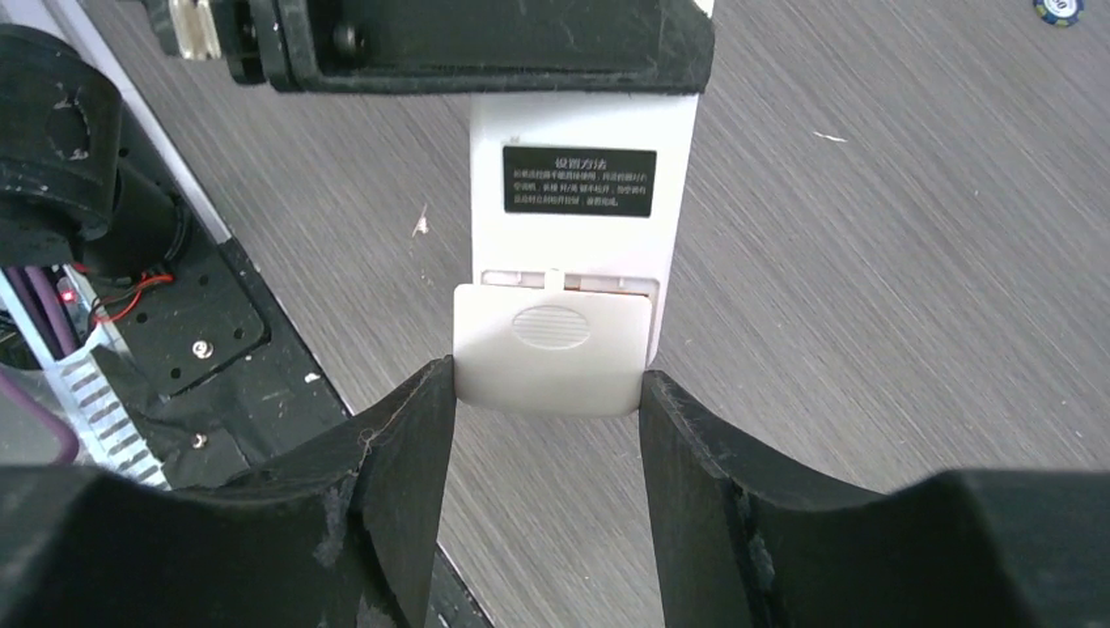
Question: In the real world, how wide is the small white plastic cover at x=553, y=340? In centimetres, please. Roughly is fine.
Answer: 5 cm

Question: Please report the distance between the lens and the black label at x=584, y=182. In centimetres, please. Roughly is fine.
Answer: 13 cm

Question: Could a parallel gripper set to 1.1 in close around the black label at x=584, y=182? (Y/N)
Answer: Y

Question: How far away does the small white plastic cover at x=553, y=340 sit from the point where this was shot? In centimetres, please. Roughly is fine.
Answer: 14 cm

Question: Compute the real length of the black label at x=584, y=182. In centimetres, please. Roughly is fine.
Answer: 3 cm

